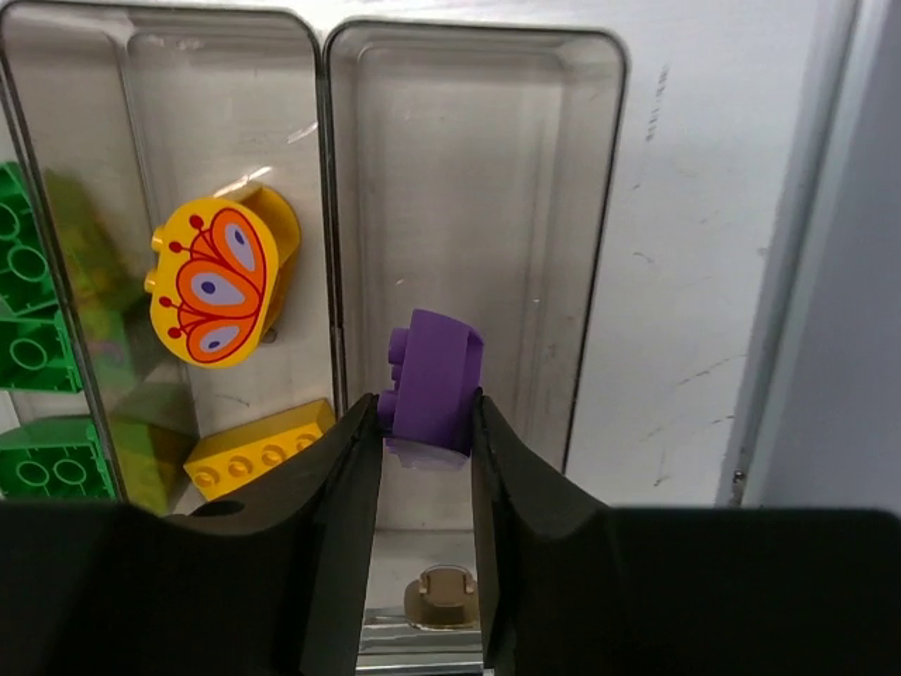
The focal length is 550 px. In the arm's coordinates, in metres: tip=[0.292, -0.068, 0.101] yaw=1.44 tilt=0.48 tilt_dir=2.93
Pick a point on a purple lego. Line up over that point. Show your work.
Purple lego: pixel (432, 355)
Spot straight below the gripper: (427, 407)
Error right in the image ≈ 0.002 m
Error up in the image ≈ 0.018 m
Image right, in the arm's axes = (cos(yaw), sin(yaw)) = (cos(1.44), sin(1.44)) = (0.130, 0.991)
Image up, in the arm's axes = (-sin(yaw), cos(yaw)) = (-0.991, 0.130)
Move = error right × image right + error up × image up = 0.002 × (0.130, 0.991) + 0.018 × (-0.991, 0.130) = (-0.018, 0.004) m
Target = tip + move = (0.292, -0.068) + (-0.018, 0.004) = (0.274, -0.064) m
Distance to move = √((-0.018)² + 0.004²) = 0.018 m
Already lined up (within 0.02 m)? 0.018 < 0.02, so yes
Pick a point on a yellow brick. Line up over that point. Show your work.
Yellow brick: pixel (230, 458)
Spot straight below the gripper: (427, 407)
Error right in the image ≈ -0.085 m
Error up in the image ≈ -0.062 m
Image right, in the arm's axes = (cos(yaw), sin(yaw)) = (cos(1.44), sin(1.44)) = (0.130, 0.991)
Image up, in the arm's axes = (-sin(yaw), cos(yaw)) = (-0.991, 0.130)
Move = error right × image right + error up × image up = -0.085 × (0.130, 0.991) + (-0.062) × (-0.991, 0.130) = (0.050, -0.092) m
Target = tip + move = (0.292, -0.068) + (0.050, -0.092) = (0.342, -0.160) m
Distance to move = √(0.050² + (-0.092)²) = 0.105 m
Already lined up (within 0.02 m)? 0.105 ≥ 0.02, so no
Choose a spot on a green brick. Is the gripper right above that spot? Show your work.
Green brick: pixel (51, 458)
Spot straight below the gripper: (427, 407)
Error right in the image ≈ -0.159 m
Error up in the image ≈ -0.059 m
Image right, in the arm's axes = (cos(yaw), sin(yaw)) = (cos(1.44), sin(1.44)) = (0.130, 0.991)
Image up, in the arm's axes = (-sin(yaw), cos(yaw)) = (-0.991, 0.130)
Move = error right × image right + error up × image up = -0.159 × (0.130, 0.991) + (-0.059) × (-0.991, 0.130) = (0.038, -0.165) m
Target = tip + move = (0.292, -0.068) + (0.038, -0.165) = (0.330, -0.233) m
Distance to move = √(0.038² + (-0.165)²) = 0.169 m
Lined up (within 0.02 m)? 0.169 ≥ 0.02, so no
